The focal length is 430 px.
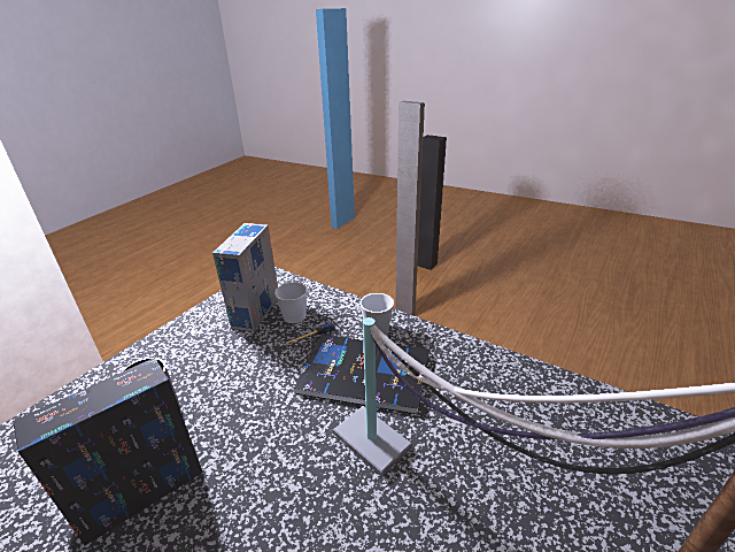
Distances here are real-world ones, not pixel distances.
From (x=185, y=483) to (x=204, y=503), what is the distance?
2.08 inches

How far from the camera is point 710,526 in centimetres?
35.2

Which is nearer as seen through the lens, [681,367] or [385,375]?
[385,375]

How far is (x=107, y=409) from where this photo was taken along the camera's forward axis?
551mm

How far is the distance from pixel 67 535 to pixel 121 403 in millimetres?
247

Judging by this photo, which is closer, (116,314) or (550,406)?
(550,406)

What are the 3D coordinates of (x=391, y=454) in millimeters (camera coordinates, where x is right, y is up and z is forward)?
(39, -292, 706)

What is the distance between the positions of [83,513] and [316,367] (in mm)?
430

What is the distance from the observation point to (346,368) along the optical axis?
876 mm

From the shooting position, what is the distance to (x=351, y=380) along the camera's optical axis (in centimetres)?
84.9

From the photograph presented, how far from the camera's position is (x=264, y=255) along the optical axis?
40.16 inches

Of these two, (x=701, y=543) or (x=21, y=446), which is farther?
(x=21, y=446)

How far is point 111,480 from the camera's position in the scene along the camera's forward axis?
0.596 m

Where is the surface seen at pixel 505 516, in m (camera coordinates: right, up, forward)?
(0.203, -0.352, 0.632)

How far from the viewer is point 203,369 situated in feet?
2.970

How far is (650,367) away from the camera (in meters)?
2.027

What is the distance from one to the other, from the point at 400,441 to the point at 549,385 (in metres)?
0.330
